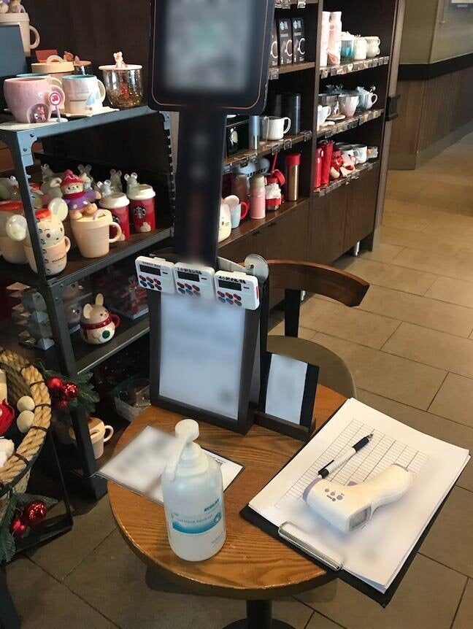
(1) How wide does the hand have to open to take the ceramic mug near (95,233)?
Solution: Around 10.1cm, I'd say.
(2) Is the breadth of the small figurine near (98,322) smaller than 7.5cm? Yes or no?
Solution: no
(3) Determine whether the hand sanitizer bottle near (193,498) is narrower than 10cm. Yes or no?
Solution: yes
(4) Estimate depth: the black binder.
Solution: 104.1cm or so.
